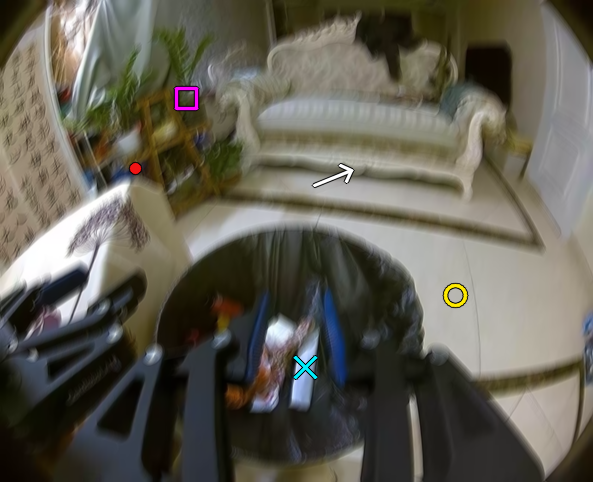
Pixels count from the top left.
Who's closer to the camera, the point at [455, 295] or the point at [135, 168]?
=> the point at [455, 295]
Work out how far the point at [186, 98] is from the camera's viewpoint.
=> 0.968 meters
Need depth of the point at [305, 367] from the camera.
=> 0.202 meters
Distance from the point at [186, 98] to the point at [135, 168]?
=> 0.605 meters
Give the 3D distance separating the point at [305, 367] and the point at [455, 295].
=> 0.854 meters
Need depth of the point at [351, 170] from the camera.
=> 1.484 meters
